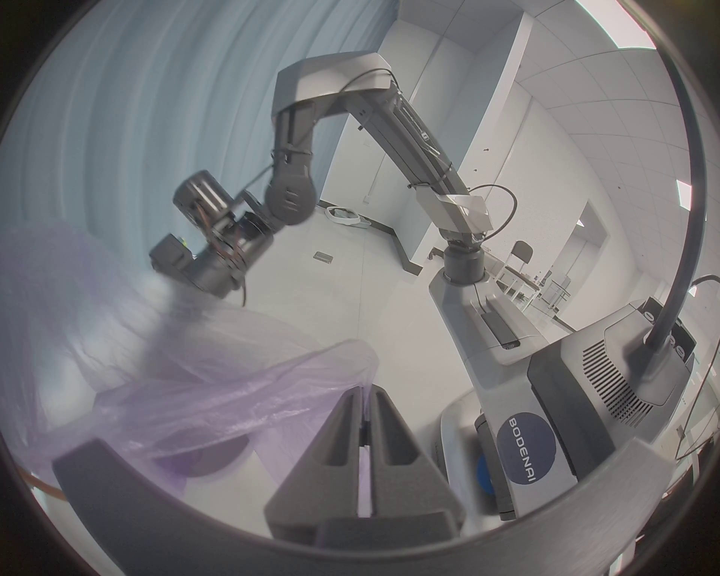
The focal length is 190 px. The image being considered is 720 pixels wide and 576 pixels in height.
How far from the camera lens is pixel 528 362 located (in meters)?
0.199

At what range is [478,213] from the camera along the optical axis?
0.280 meters

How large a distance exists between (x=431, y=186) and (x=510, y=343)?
26.7cm

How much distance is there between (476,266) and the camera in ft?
1.115

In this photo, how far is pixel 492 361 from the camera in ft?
0.772

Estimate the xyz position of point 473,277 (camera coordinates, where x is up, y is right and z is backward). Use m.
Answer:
(0.022, 0.222, -0.349)

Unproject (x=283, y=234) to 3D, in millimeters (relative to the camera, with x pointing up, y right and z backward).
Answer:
(365, -517, -1231)

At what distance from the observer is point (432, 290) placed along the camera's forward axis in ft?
1.374

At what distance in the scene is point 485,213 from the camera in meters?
0.281

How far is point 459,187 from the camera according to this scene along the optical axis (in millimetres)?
267

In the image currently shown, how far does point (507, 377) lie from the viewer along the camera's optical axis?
0.208m

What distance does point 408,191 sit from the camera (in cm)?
215.5

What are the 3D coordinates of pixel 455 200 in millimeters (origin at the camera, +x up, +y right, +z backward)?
(138, 148, -267)
